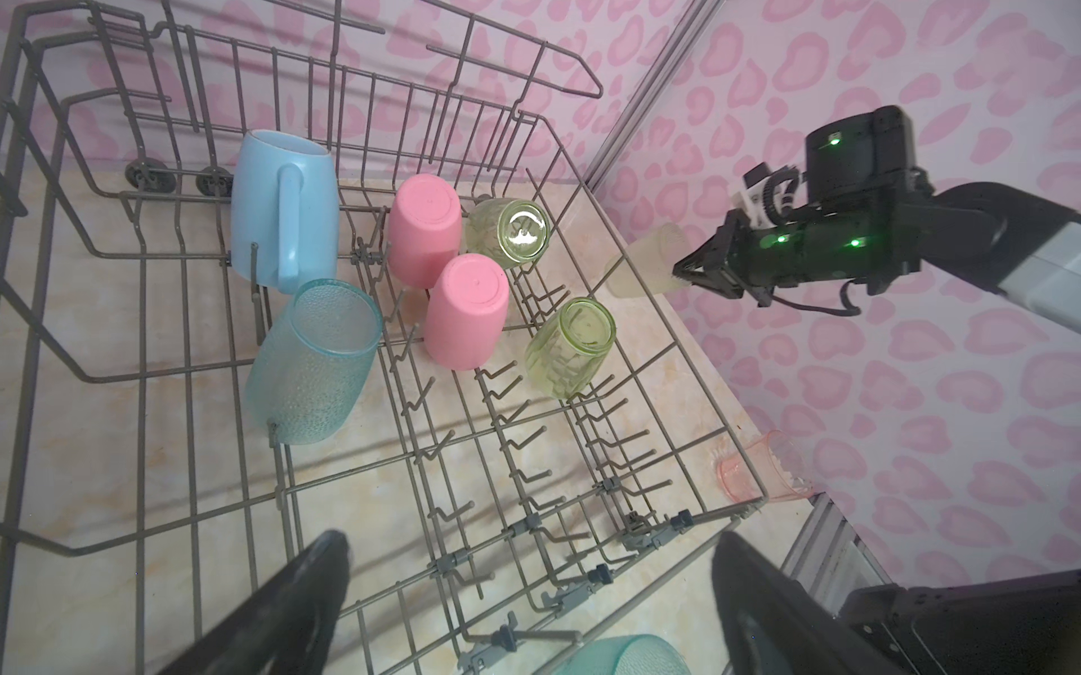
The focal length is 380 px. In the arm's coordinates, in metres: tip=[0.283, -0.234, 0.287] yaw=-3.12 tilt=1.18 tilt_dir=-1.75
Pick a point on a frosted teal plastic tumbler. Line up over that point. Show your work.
Frosted teal plastic tumbler: at (317, 352)
Spot straight below the gripper: (362, 623)
Offset right in the picture ≈ -0.075 m
Offset up in the picture ≈ 0.120 m
Picture right, in the arm's axes = (cos(yaw), sin(yaw)) = (cos(-3.12), sin(-3.12)) = (-1.000, -0.022)
Picture up, in the arm's axes = (-sin(yaw), cos(yaw)) = (0.022, -1.000)
Move = offset right · picture right + offset up · picture up = -0.075 · (-1.000, -0.022) + 0.120 · (0.022, -1.000) = (0.078, -0.118) m
Target = tip + move = (0.283, -0.234) + (0.078, -0.118) = (0.361, -0.352) m
Distance to move = √(0.078² + (-0.118)²) = 0.141 m
Lined up already (within 0.02 m)? 0.141 ≥ 0.02, so no
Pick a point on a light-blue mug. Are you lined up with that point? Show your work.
Light-blue mug: at (283, 181)
Spot straight below the gripper: (362, 623)
Offset right in the picture ≈ -0.137 m
Offset up in the picture ≈ 0.244 m
Picture right, in the arm's axes = (cos(yaw), sin(yaw)) = (cos(-3.12), sin(-3.12)) = (-1.000, -0.022)
Picture up, in the arm's axes = (-sin(yaw), cos(yaw)) = (0.022, -1.000)
Move = offset right · picture right + offset up · picture up = -0.137 · (-1.000, -0.022) + 0.244 · (0.022, -1.000) = (0.142, -0.241) m
Target = tip + move = (0.283, -0.234) + (0.142, -0.241) = (0.425, -0.475) m
Distance to move = √(0.142² + (-0.241)²) = 0.280 m
Lined up (within 0.02 m)? 0.280 ≥ 0.02, so no
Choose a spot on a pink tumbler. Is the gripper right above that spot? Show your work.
Pink tumbler: at (467, 305)
Spot straight below the gripper: (362, 623)
Offset right in the picture ≈ 0.016 m
Offset up in the picture ≈ 0.197 m
Picture right, in the arm's axes = (cos(yaw), sin(yaw)) = (cos(-3.12), sin(-3.12)) = (-1.000, -0.022)
Picture up, in the arm's axes = (-sin(yaw), cos(yaw)) = (0.022, -1.000)
Move = offset right · picture right + offset up · picture up = 0.016 · (-1.000, -0.022) + 0.197 · (0.022, -1.000) = (-0.012, -0.197) m
Target = tip + move = (0.283, -0.234) + (-0.012, -0.197) = (0.271, -0.431) m
Distance to move = √((-0.012)² + (-0.197)²) = 0.197 m
Lined up (within 0.02 m)? 0.197 ≥ 0.02, so no
